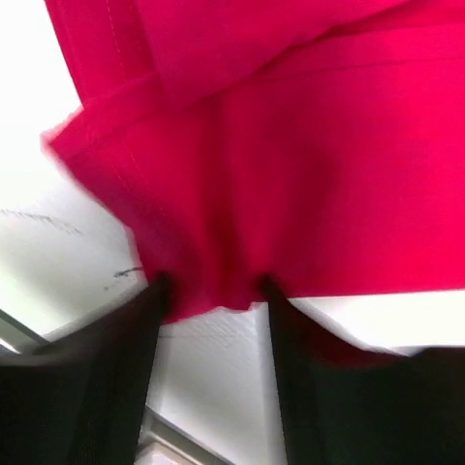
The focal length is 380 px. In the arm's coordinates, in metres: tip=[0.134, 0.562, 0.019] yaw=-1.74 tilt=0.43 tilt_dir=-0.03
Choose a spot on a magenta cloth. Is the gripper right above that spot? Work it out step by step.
Magenta cloth: at (329, 147)
Where the gripper would land: (214, 278)
Error right in the picture ≈ 0.038 m
Error up in the picture ≈ 0.053 m
Picture right, in the arm's axes = (cos(yaw), sin(yaw)) = (cos(-1.74), sin(-1.74)) = (-0.168, -0.986)
Picture up, in the arm's axes = (-sin(yaw), cos(yaw)) = (0.986, -0.168)
Move = error right × picture right + error up × picture up = 0.038 × (-0.168, -0.986) + 0.053 × (0.986, -0.168) = (0.046, -0.046) m
Goal = tip + move = (0.134, 0.562) + (0.046, -0.046) = (0.180, 0.516) m
Length of the move = √(0.046² + (-0.046)²) = 0.065 m
Lined up (within 0.02 m)? 0.065 ≥ 0.02, so no
